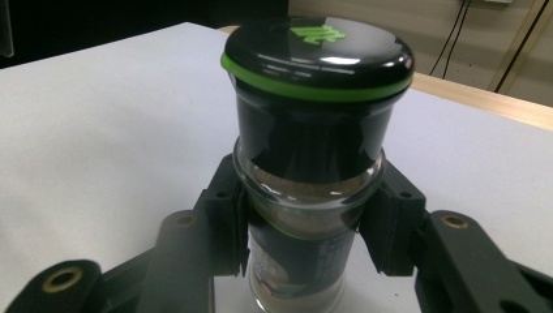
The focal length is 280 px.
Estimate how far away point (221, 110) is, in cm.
24.9
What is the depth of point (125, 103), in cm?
25.7
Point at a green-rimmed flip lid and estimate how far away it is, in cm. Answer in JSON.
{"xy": [320, 59], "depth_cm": 4.2}
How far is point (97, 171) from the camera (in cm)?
18.6
